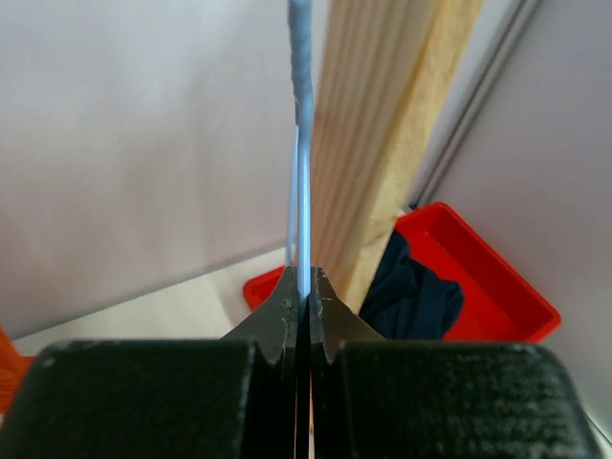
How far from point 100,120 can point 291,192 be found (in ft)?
0.95

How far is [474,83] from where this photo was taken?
0.62 meters

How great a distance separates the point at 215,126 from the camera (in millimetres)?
434

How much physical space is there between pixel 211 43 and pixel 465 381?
40.0cm

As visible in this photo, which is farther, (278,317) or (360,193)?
(360,193)

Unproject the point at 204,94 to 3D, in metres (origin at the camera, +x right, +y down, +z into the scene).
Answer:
(-0.115, -0.145, 0.397)

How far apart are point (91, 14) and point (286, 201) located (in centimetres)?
36.3

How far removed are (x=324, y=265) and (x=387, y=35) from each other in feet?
0.33

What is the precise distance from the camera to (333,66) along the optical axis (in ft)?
0.40

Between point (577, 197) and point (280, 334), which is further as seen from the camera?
point (577, 197)

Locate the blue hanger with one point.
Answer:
(301, 143)

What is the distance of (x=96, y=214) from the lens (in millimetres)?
440

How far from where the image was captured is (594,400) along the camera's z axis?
24.31 inches

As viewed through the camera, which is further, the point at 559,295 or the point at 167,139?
the point at 559,295

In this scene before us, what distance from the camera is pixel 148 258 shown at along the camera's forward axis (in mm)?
544

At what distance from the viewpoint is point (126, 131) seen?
0.38 metres

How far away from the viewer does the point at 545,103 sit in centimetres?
56.3

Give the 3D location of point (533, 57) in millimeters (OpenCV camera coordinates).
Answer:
(333, -259, 557)
